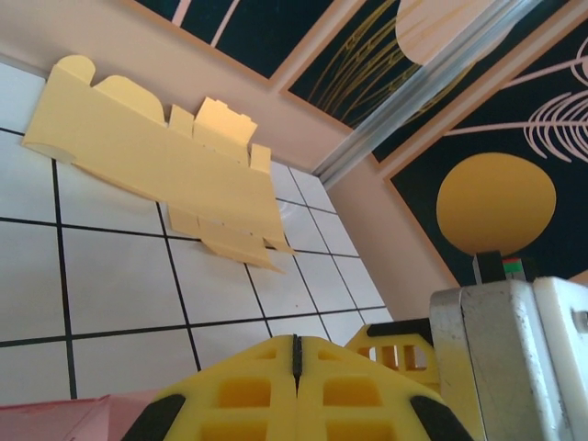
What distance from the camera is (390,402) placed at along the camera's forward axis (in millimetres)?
61

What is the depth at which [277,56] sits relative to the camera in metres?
0.53

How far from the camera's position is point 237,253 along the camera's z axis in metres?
0.43

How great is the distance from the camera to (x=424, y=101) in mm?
696

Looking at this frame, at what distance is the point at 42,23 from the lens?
388mm

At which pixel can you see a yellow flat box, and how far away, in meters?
(157, 152), 0.449 meters

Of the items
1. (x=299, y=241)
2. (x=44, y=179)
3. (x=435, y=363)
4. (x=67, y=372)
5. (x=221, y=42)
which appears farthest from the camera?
(x=299, y=241)

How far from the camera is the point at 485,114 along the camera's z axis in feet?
2.06

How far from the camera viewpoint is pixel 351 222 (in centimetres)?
76.4

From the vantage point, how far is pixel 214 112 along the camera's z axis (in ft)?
1.81

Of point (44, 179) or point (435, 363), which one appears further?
point (44, 179)

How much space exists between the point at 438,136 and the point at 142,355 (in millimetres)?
613

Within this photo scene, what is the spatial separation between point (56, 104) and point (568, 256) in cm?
68.6

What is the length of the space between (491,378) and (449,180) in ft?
2.05

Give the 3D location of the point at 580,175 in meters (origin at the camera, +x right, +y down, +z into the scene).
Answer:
(0.424, -0.070, 0.530)

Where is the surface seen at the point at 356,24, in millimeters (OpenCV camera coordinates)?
(97, -297, 541)

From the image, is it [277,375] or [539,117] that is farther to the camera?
[539,117]

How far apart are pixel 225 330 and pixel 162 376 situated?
82 millimetres
